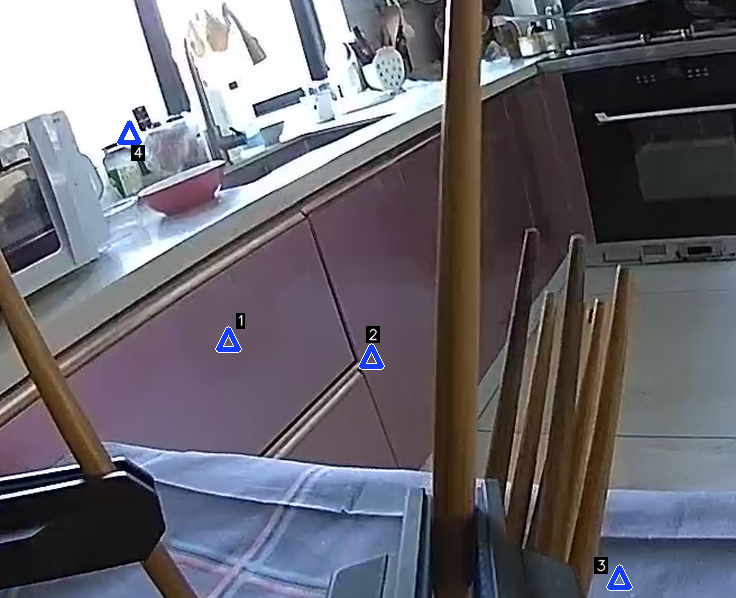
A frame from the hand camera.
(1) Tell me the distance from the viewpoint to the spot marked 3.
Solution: About 11.6 in.
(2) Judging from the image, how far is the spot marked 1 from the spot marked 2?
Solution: About 15.7 in.
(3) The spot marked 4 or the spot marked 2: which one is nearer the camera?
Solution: The spot marked 2.
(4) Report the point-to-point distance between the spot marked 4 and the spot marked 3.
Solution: About 66.0 in.
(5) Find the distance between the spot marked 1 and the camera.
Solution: About 40.5 in.
